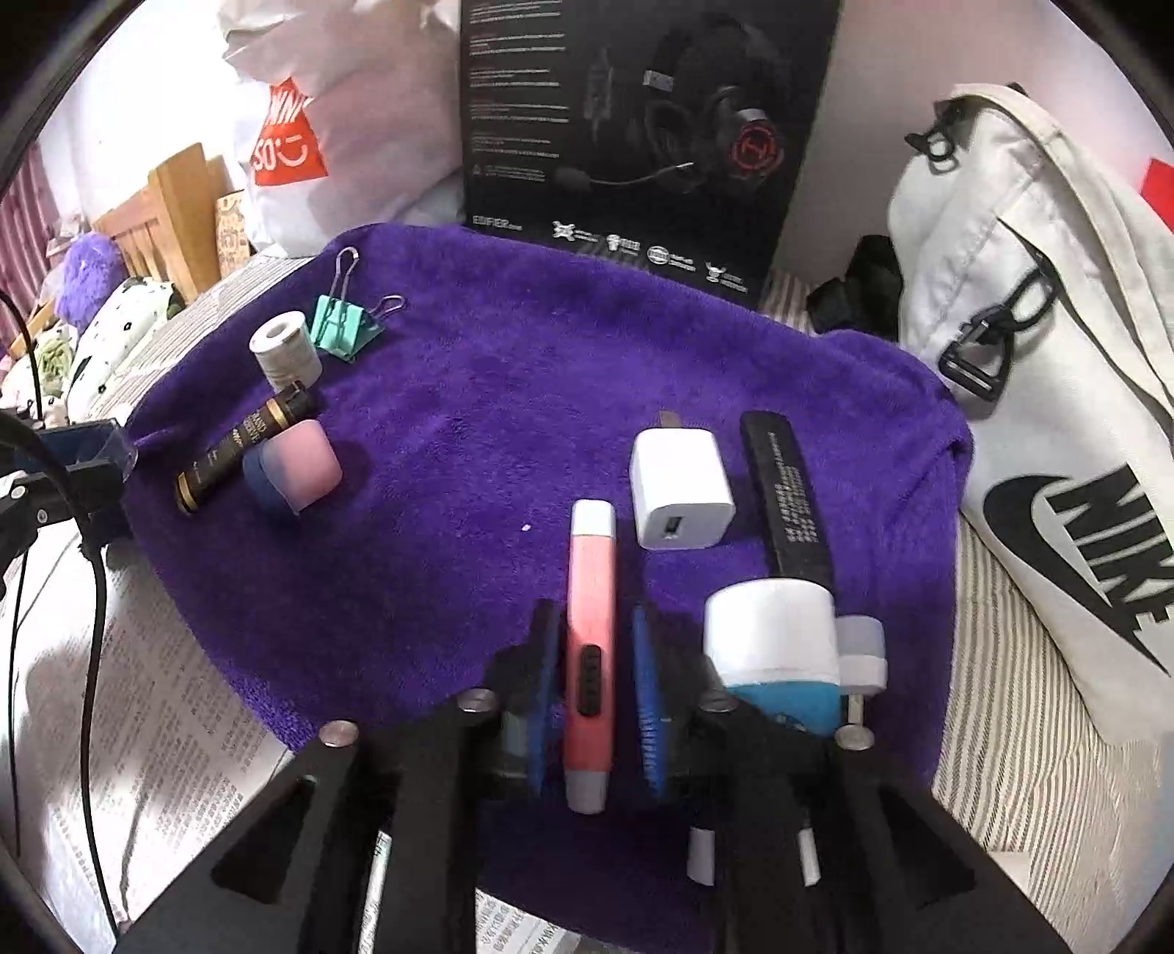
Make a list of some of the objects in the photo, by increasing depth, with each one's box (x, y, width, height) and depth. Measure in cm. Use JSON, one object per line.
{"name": "white power adapter", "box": [630, 412, 104, 138], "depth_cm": 12.3}
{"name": "white tape roll", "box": [249, 311, 73, 81], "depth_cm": 15.4}
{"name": "black gold tube", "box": [175, 382, 142, 132], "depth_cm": 16.1}
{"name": "purple towel", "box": [125, 225, 845, 729], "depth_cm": 18.3}
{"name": "teal binder clip", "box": [310, 247, 96, 116], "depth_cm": 18.4}

